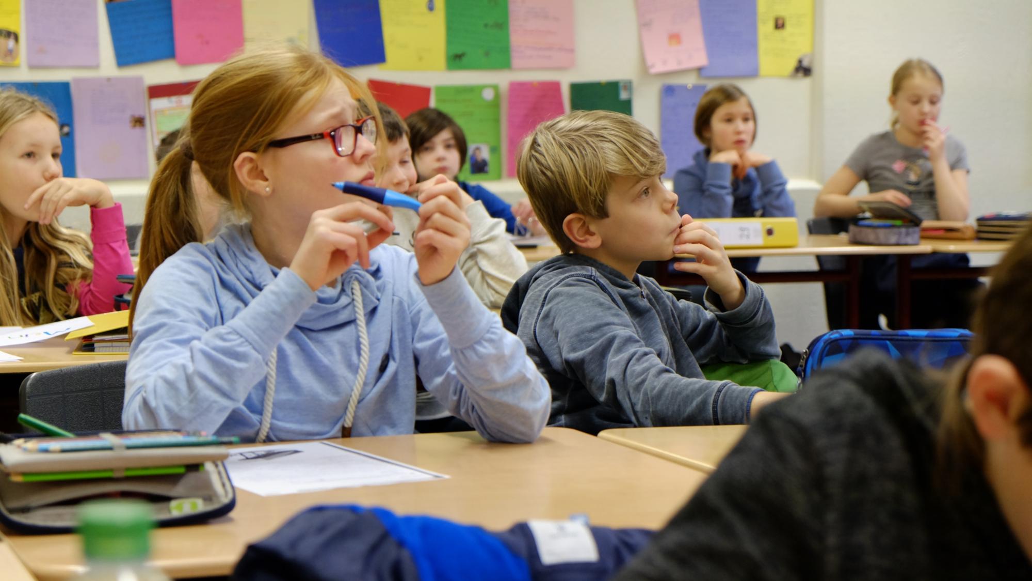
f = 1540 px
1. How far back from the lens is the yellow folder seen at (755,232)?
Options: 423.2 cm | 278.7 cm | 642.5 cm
423.2 cm
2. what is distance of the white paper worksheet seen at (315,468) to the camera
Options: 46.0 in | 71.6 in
71.6 in
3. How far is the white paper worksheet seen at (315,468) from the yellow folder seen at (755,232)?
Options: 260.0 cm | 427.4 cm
260.0 cm
